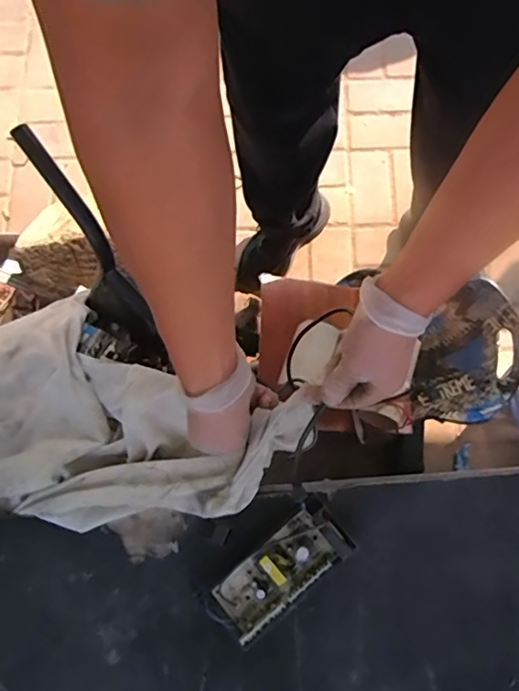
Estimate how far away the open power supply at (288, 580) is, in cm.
56.7
